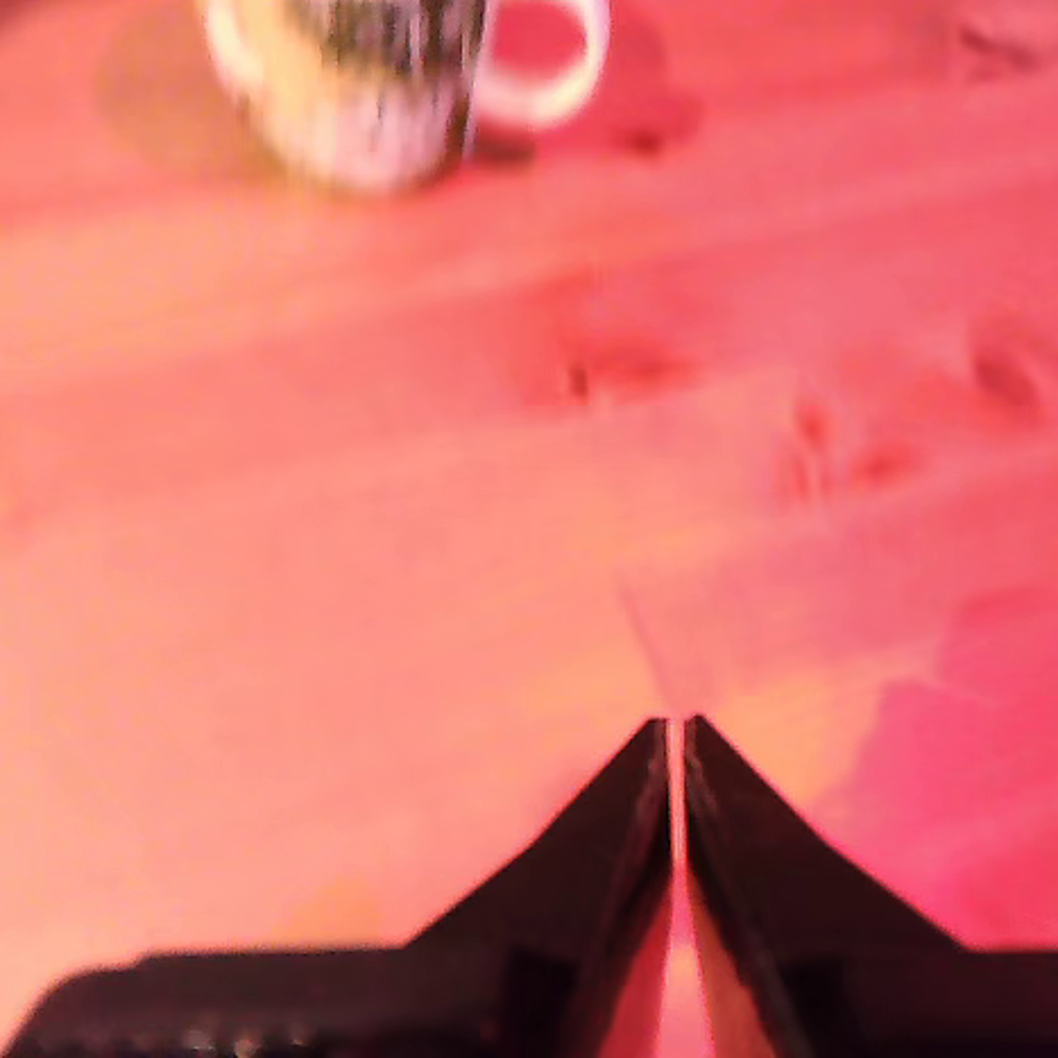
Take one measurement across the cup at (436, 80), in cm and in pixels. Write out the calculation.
Actual size ≈ 10.0 cm
Opposite edges: (220, 80), (596, 80)
Size in the image = 596 - 220 = 376 px
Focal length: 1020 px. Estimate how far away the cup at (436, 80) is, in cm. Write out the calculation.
Depth = focal length × actual size / size in the image = 1020 × 10.0 / 376 = 27.1 cm
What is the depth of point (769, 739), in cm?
25.4
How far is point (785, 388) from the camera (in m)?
0.299
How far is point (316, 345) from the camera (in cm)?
27.6
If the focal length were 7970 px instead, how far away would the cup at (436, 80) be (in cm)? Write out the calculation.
Depth = focal length × actual size / size in the image = 7970 × 10.0 / 376 = 212.0 cm
